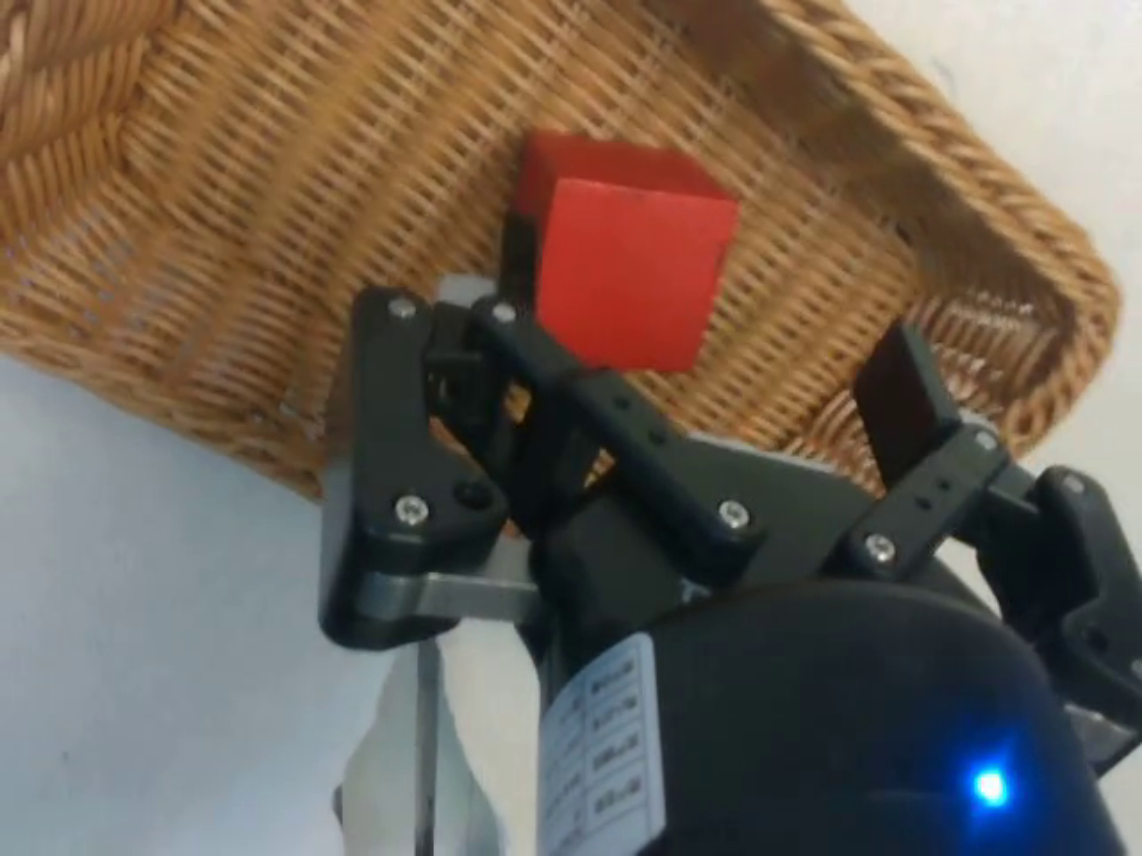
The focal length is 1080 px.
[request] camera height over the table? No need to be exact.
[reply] ~324 millimetres
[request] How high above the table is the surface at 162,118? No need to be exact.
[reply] ~16 millimetres
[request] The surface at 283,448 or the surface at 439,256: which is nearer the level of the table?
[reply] the surface at 439,256
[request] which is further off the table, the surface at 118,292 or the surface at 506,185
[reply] the surface at 118,292
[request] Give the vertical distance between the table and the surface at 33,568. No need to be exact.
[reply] ~0 millimetres
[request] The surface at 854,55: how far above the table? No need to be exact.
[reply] ~65 millimetres
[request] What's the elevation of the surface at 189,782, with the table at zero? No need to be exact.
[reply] ~0 millimetres
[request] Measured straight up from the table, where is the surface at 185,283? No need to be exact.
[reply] ~25 millimetres
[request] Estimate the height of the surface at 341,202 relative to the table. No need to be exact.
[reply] ~17 millimetres
